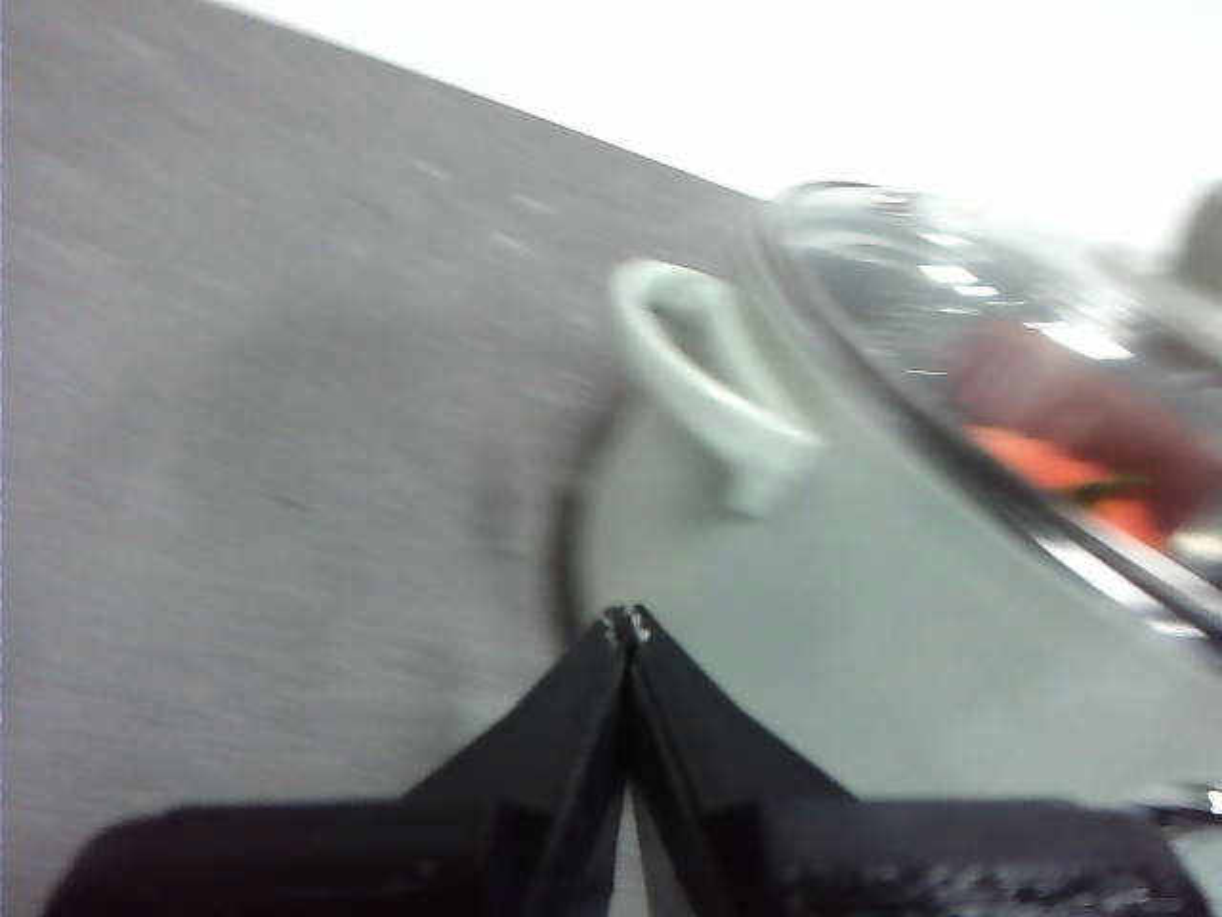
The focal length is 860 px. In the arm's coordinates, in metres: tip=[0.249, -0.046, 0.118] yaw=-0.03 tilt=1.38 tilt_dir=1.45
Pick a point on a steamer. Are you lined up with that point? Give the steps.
Steamer: at (917, 633)
Spot straight below the gripper: below the picture
Offset right in the picture ≈ 0.069 m
Offset up in the picture ≈ 0.036 m
Picture right, in the arm's axes = (cos(yaw), sin(yaw)) = (cos(-0.03), sin(-0.03)) = (1.000, -0.030)
Picture up, in the arm's axes = (-sin(yaw), cos(yaw)) = (0.030, 1.000)
Move = offset right × picture right + offset up × picture up = 0.069 × (1.000, -0.030) + 0.036 × (0.030, 1.000) = (0.070, 0.034) m
Goal = tip + move = (0.249, -0.046) + (0.070, 0.034) = (0.319, -0.012) m
Length of the move = √(0.070² + 0.034²) = 0.078 m
Lined up (within 0.02 m)? 0.078 ≥ 0.02, so no
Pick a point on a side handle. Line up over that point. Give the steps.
Side handle: at (697, 373)
Spot straight below the gripper: below the picture
Offset right in the picture ≈ 0.011 m
Offset up in the picture ≈ 0.071 m
Picture right, in the arm's axes = (cos(yaw), sin(yaw)) = (cos(-0.03), sin(-0.03)) = (1.000, -0.030)
Picture up, in the arm's axes = (-sin(yaw), cos(yaw)) = (0.030, 1.000)
Move = offset right × picture right + offset up × picture up = 0.011 × (1.000, -0.030) + 0.071 × (0.030, 1.000) = (0.013, 0.071) m
Goal = tip + move = (0.249, -0.046) + (0.013, 0.071) = (0.262, 0.025) m
Length of the move = √(0.013² + 0.071²) = 0.072 m
Already lined up (within 0.02 m)? 0.072 ≥ 0.02, so no
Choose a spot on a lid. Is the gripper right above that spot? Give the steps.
Lid: at (955, 308)
Spot straight below the gripper: below the picture
Offset right in the picture ≈ 0.137 m
Offset up in the picture ≈ 0.228 m
Picture right, in the arm's axes = (cos(yaw), sin(yaw)) = (cos(-0.03), sin(-0.03)) = (1.000, -0.030)
Picture up, in the arm's axes = (-sin(yaw), cos(yaw)) = (0.030, 1.000)
Move = offset right × picture right + offset up × picture up = 0.137 × (1.000, -0.030) + 0.228 × (0.030, 1.000) = (0.144, 0.224) m
Goal = tip + move = (0.249, -0.046) + (0.144, 0.224) = (0.393, 0.178) m
Length of the move = √(0.144² + 0.224²) = 0.266 m
Lined up (within 0.02 m)? 0.266 ≥ 0.02, so no
